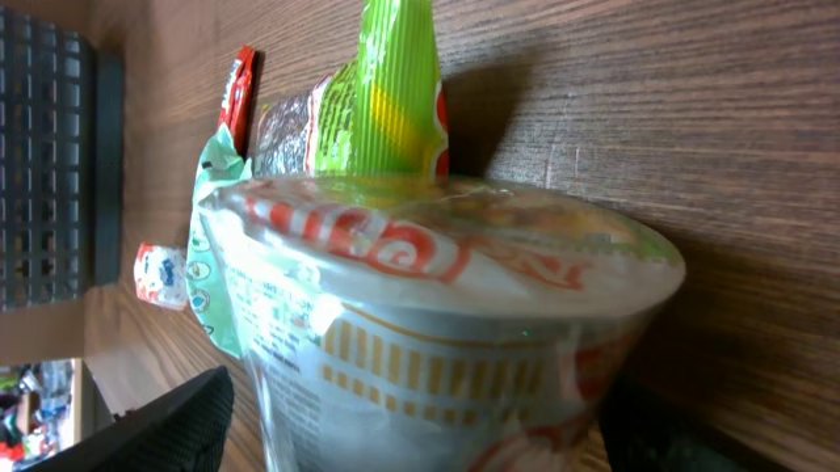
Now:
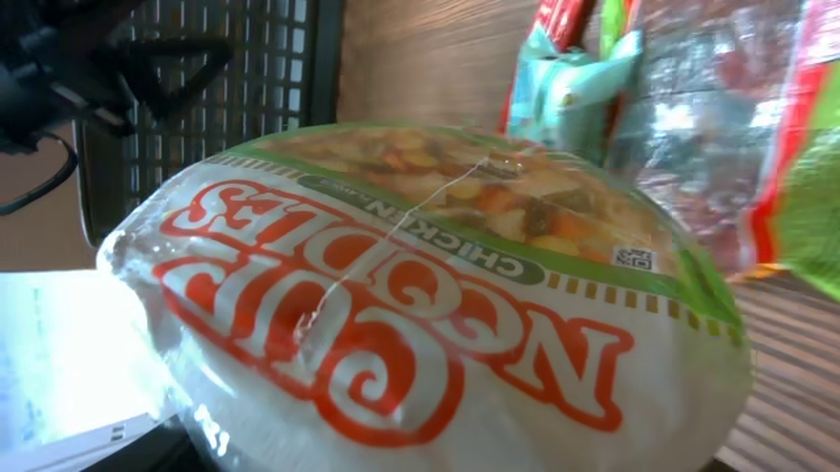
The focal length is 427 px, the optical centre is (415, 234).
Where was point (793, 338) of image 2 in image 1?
hidden
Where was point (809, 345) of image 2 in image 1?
hidden
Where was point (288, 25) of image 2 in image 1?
[57, 110]
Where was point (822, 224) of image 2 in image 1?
hidden
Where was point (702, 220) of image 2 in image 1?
hidden
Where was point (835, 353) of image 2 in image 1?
hidden
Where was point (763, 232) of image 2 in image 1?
hidden
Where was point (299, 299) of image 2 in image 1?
moved
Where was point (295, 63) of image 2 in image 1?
[70, 147]
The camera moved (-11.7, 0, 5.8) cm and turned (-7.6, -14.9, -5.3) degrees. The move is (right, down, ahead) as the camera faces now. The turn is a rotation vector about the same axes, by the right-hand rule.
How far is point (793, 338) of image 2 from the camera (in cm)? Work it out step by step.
Same point in image 1: hidden, so can't triangulate
Estimated depth ≈ 15.2 cm
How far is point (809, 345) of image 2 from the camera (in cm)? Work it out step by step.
Same point in image 1: hidden, so can't triangulate
Estimated depth ≈ 14.9 cm
